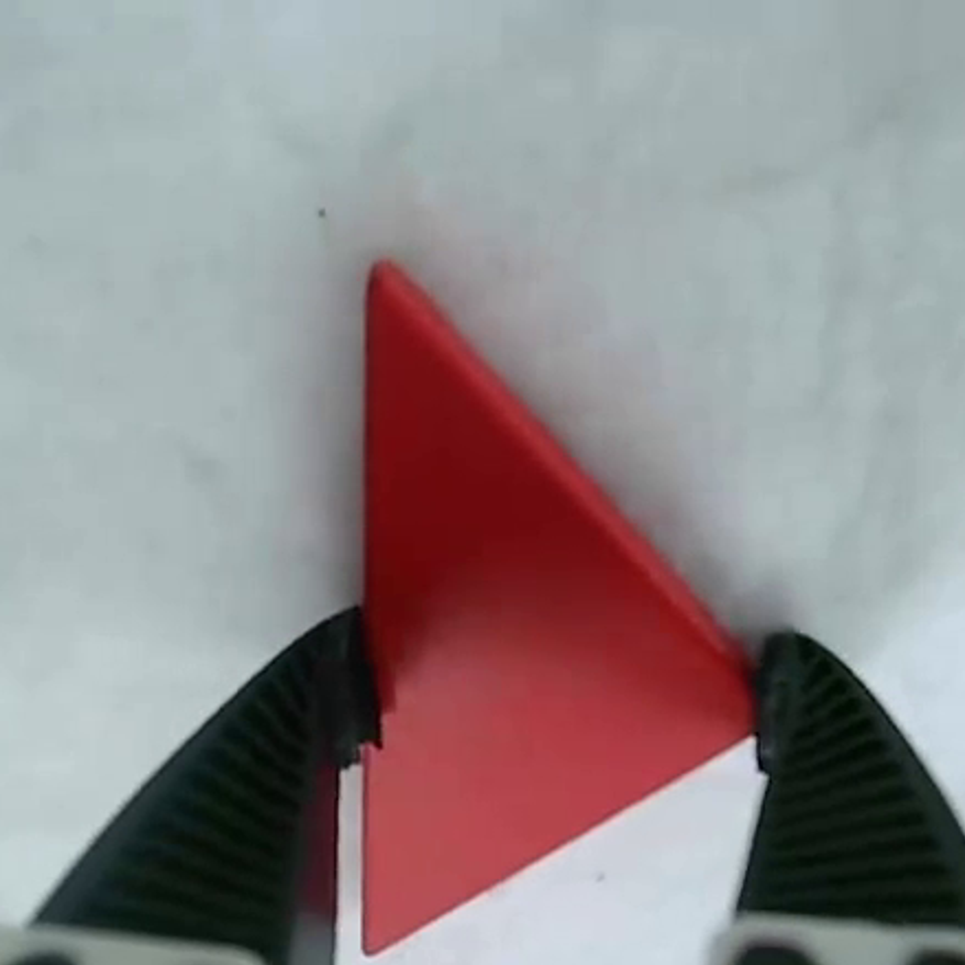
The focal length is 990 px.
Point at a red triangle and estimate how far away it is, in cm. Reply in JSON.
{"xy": [557, 680], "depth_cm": 12.5}
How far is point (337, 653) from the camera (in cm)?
11.5
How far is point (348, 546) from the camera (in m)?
0.116
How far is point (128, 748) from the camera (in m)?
0.129
